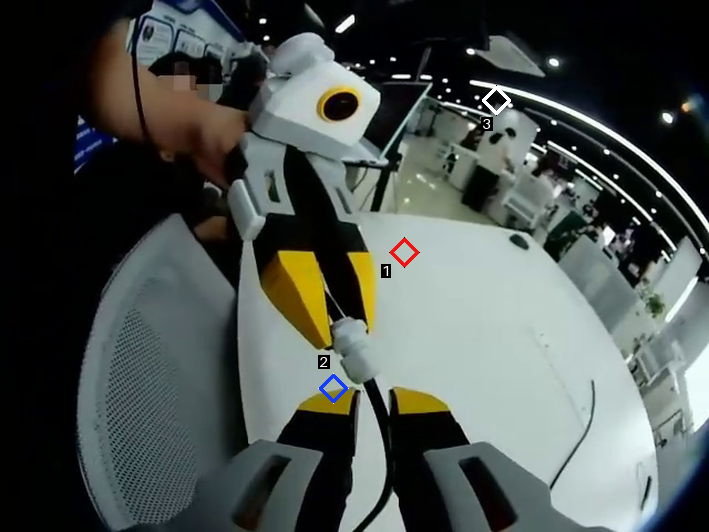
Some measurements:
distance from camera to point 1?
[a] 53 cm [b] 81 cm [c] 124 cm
a
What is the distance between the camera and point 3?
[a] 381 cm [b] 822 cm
a
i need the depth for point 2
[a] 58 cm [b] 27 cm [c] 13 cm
b
